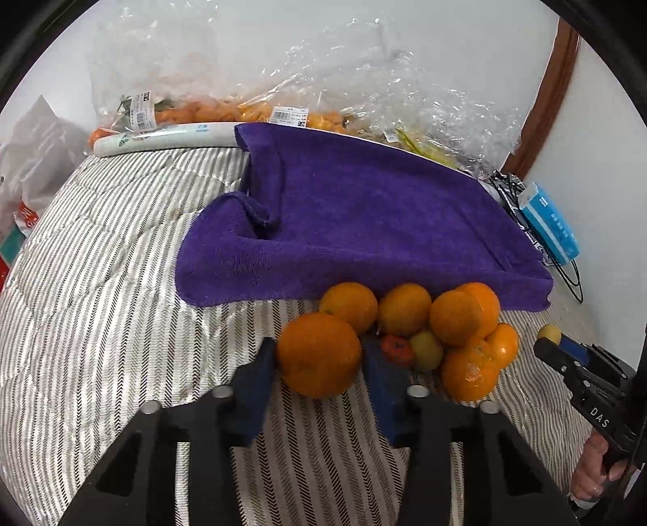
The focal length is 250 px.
Please tell me the depth of the large orange at <319, 354> as seen from the camera. (Unit: inches) Answer in a sentence.
The depth is 4.0 inches.

Where along the depth axis is the small green fruit at <426, 348>, counting from the camera (inches)? Answer in a sentence.
The camera is 5.2 inches from the small green fruit at <426, 348>.

Would the small red fruit at <396, 350> be more than 2.1 inches from the camera in this shot? (yes/no)
Yes.

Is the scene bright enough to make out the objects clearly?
Yes, it is well lit.

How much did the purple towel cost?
The photo can't tell me that.

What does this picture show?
A black gripper reaches toward a pile of mostly orange fruit beside a purple towel on a striped quilted surface, with clear plastic bags behind.

